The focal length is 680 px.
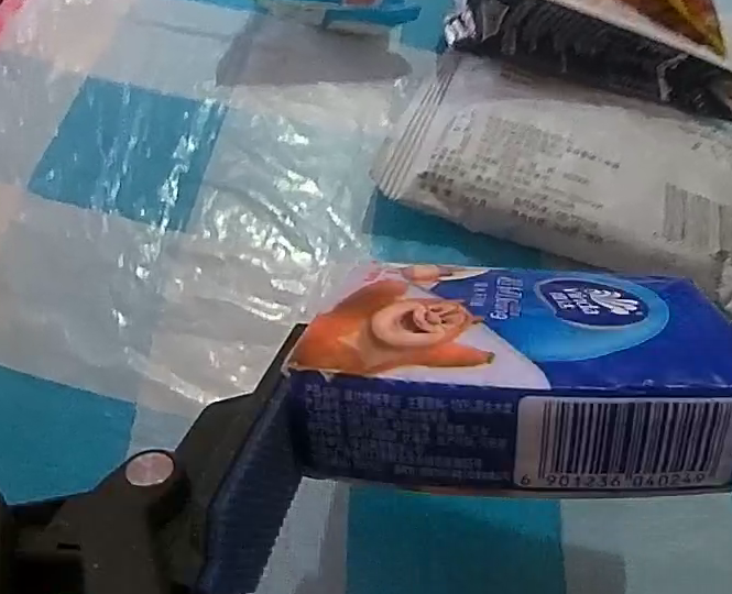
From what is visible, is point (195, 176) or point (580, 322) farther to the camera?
point (195, 176)

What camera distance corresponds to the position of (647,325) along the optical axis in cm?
9.9

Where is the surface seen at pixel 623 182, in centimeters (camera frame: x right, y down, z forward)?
(8.4, -3.7, 20.7)

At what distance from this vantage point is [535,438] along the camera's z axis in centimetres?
9.1

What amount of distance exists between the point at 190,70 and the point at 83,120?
0.151 ft

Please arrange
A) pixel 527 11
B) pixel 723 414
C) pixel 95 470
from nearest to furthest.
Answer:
pixel 723 414 < pixel 95 470 < pixel 527 11

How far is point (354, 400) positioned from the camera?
95 mm

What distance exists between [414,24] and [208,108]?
102 millimetres

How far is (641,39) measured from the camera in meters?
0.225

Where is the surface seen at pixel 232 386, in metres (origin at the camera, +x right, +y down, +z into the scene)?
(-0.036, 0.024, 0.178)

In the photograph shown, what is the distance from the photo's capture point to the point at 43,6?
235 mm

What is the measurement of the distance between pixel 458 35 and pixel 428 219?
0.224ft

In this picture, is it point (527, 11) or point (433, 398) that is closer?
point (433, 398)

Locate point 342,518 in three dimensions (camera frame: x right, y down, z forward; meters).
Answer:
(-0.008, 0.056, 0.164)

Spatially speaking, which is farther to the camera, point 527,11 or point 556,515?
point 527,11

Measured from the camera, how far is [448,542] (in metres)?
0.164

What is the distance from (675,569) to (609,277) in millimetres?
105

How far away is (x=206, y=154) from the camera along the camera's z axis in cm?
21.6

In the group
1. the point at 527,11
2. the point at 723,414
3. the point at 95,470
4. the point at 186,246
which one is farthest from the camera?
the point at 527,11

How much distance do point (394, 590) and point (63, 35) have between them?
0.721 ft

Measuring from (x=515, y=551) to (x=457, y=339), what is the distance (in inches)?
3.61

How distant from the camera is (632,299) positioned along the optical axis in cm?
10.5

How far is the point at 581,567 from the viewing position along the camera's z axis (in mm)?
164
